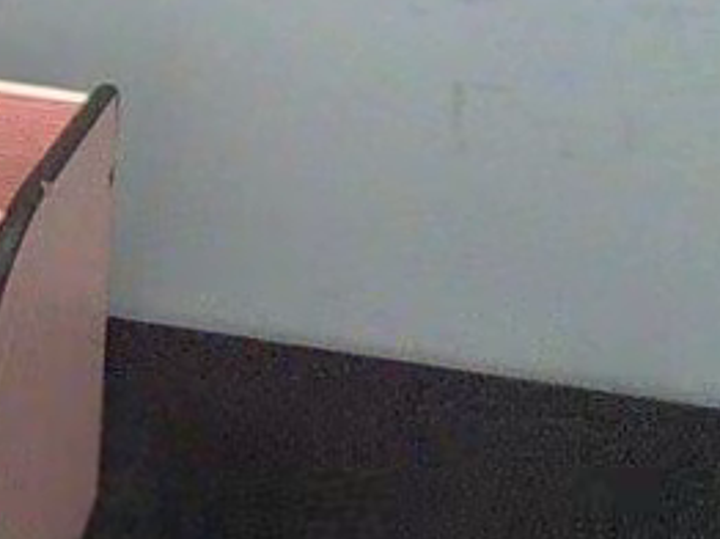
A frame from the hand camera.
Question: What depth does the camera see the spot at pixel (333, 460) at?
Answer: Looks like 38.2 cm.

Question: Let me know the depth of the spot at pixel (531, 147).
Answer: 41.3 cm from the camera.

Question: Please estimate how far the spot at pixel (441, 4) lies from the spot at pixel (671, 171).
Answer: Around 10.6 cm.

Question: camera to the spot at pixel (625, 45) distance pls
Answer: 39.6 cm.

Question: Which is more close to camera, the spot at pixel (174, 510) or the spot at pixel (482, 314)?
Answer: The spot at pixel (174, 510) is the nearer one.

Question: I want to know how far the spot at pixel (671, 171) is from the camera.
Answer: Close to 41.7 cm.

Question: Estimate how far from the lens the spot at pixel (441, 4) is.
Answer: 39.0 cm or so.

